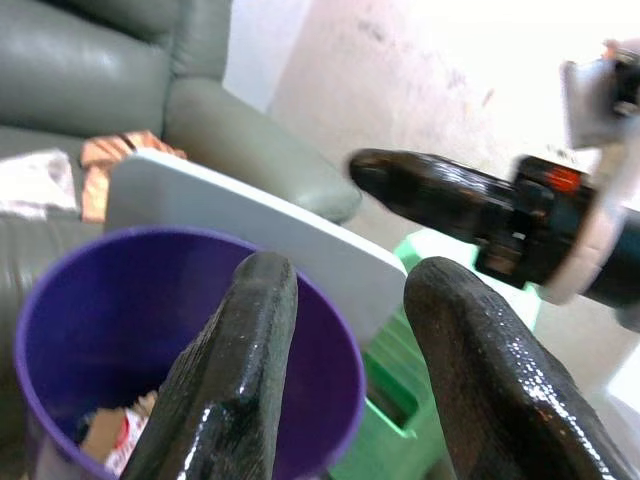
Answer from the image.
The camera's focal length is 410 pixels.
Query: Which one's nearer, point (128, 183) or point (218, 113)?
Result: Of point (128, 183) and point (218, 113), the one in front from the camera's view is point (128, 183).
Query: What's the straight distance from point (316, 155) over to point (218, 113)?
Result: The estimated distance from point (218, 113) to point (316, 155) is 9.4 in.
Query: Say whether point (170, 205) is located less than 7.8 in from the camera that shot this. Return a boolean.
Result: False
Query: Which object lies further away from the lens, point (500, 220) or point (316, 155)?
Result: Of the two, point (500, 220) and point (316, 155), the farther is point (316, 155).
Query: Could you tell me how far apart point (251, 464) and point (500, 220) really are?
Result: The distance of point (251, 464) from point (500, 220) is about 5.5 in.
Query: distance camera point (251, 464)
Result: The camera sees point (251, 464) at a depth of 2.4 in.
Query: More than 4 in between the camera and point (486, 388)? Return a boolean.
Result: False
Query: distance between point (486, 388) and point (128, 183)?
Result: The distance of point (486, 388) from point (128, 183) is about 18.5 in.
